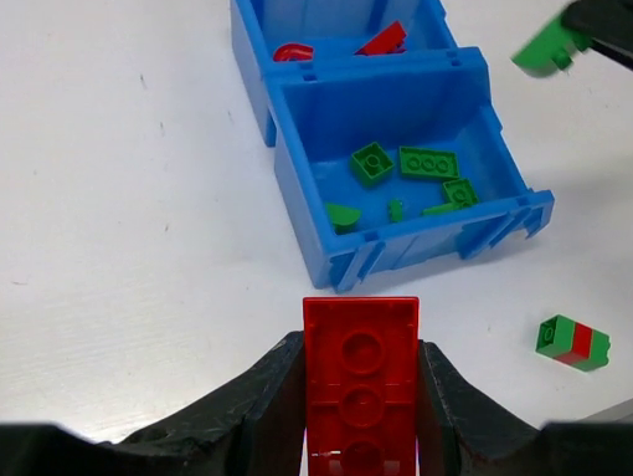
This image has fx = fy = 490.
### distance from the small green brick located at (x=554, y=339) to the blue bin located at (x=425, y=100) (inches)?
About 9.9 inches, straight-line.

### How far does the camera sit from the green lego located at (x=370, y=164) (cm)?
About 48.6 centimetres.

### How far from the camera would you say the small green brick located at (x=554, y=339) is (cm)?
Looks like 45.2 centimetres.

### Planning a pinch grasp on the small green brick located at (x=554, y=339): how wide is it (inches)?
It's about 1.3 inches across.

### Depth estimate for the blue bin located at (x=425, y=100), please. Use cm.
44.9 centimetres from the camera.

